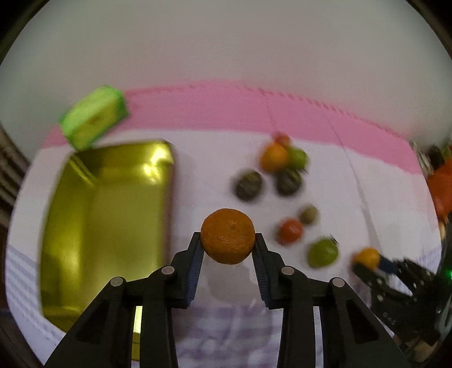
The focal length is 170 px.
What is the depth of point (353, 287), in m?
0.162
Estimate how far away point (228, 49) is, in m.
0.264
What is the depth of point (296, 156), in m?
0.219
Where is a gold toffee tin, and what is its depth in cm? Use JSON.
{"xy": [107, 226], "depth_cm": 17.9}
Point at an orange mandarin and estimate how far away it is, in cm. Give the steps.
Pixel: (227, 235)
Opposite edges: (227, 208), (227, 264)
Apparent size = 264 − 208 = 56 px
Actual size ≈ 3.7 cm
Depth = focal length × actual size / apparent size = 170 × 3.7 / 56 = 11.2 cm
